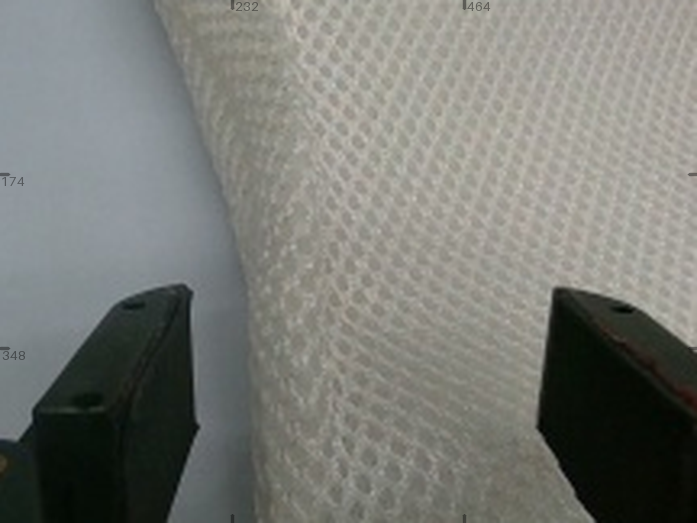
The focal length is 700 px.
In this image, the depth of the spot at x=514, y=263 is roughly 148 mm.
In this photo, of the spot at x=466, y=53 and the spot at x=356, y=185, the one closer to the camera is the spot at x=356, y=185.
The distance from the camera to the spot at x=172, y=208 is 143 mm.
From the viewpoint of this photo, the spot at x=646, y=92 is 179 mm away.
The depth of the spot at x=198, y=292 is 135 mm.
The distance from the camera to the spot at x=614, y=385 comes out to 81 mm.
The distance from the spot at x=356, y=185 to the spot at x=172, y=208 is 39 mm.
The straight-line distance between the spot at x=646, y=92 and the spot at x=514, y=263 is 65 mm.
